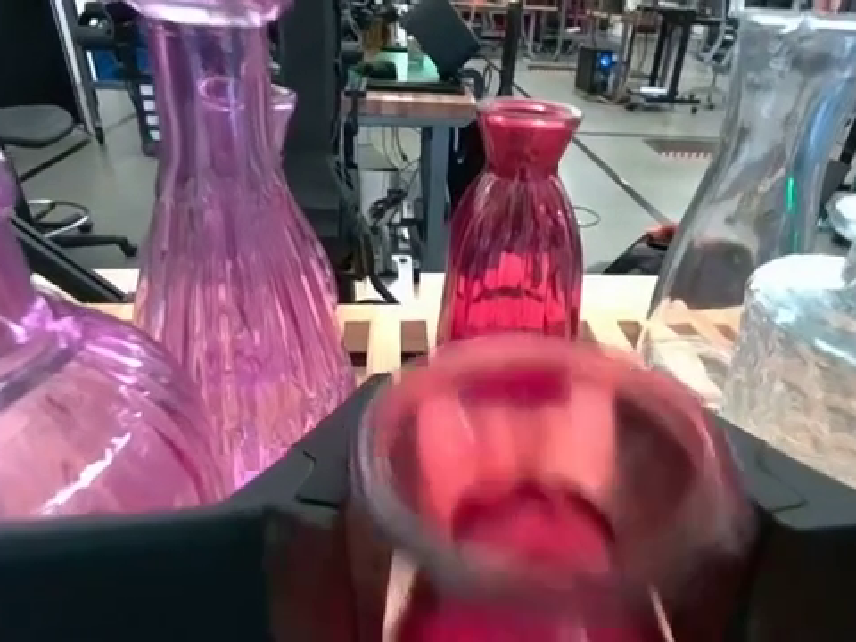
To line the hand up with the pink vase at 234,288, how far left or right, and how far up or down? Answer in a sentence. Getting the TCP in line with the pink vase at 234,288 takes 6.2 cm left and 1.5 cm up.
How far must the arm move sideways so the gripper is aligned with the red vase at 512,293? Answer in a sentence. The lateral offset of the red vase at 512,293 from the gripper fingertips is 1.0 cm right.
